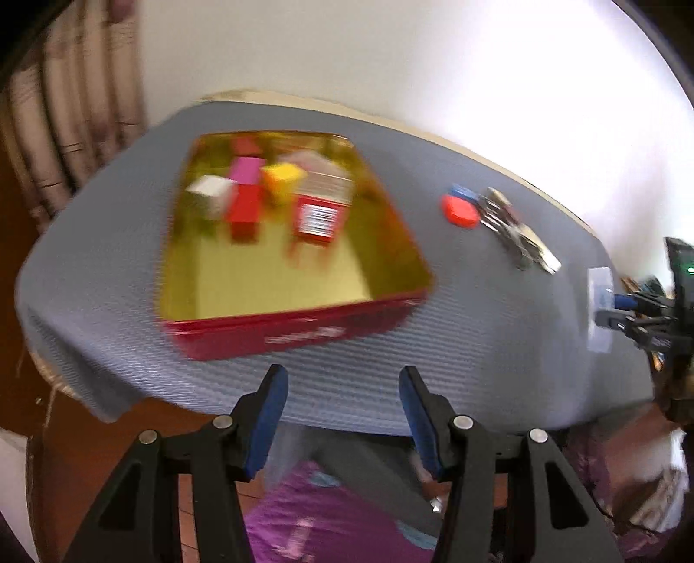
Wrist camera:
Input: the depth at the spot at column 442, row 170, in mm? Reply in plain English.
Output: The camera is separated from the spot at column 442, row 170 by 399mm.
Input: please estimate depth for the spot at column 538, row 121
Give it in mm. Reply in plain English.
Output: The estimated depth of the spot at column 538, row 121 from the camera is 399mm.
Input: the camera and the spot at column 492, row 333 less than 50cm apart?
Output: yes
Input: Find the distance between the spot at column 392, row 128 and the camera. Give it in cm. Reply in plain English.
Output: Along the camera's viewing axis, the spot at column 392, row 128 is 46.0cm out.
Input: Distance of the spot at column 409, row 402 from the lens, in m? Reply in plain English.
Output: The spot at column 409, row 402 is at a depth of 0.097m.
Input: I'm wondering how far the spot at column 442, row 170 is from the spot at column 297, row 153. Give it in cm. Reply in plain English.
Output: From the spot at column 297, row 153 to the spot at column 442, row 170 it is 25.8cm.
